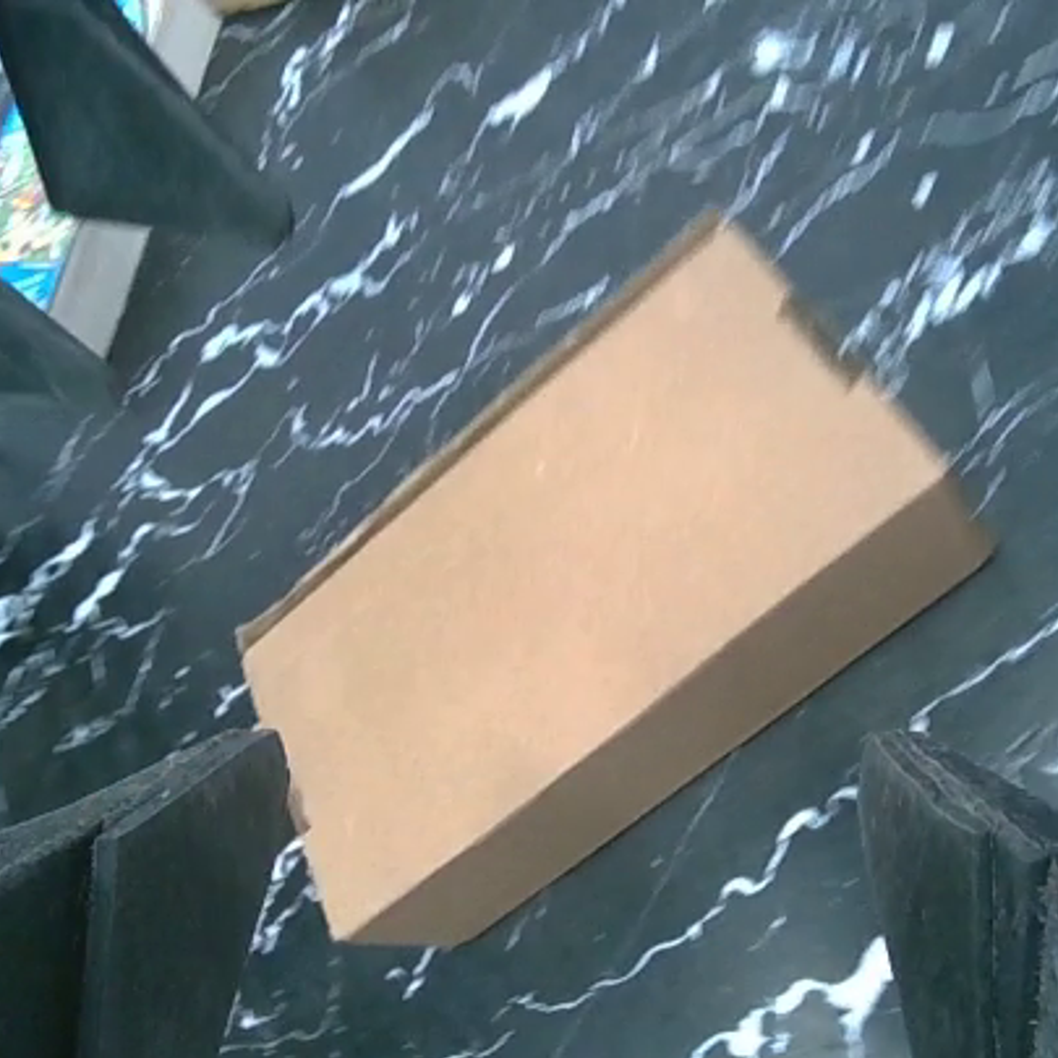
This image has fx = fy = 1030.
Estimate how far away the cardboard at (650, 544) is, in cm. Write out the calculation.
Physical size ≈ 17.4 cm
Opposite edges: (307, 820), (860, 377)
Size in pixels = √((860 − 307)² + (820 − 377)²) = 709 px
Depth = focal length × physical size ÷ size in pixels = 1030 × 17.4 ÷ 709 = 25.3 cm
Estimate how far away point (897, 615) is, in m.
0.249
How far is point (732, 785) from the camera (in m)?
0.269
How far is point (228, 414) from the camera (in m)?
0.416
